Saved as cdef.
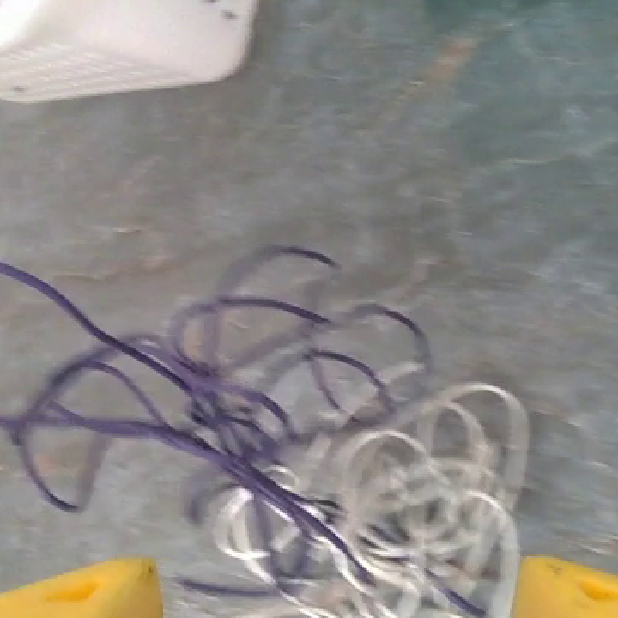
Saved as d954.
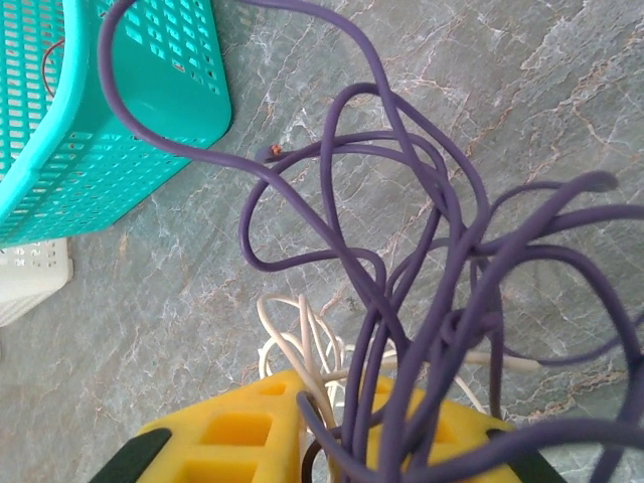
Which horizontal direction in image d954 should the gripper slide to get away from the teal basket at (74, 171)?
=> Right.
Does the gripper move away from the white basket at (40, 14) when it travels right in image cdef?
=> Yes.
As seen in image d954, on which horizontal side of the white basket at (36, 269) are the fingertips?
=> Right.
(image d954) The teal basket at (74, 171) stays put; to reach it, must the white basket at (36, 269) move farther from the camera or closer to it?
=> Closer.
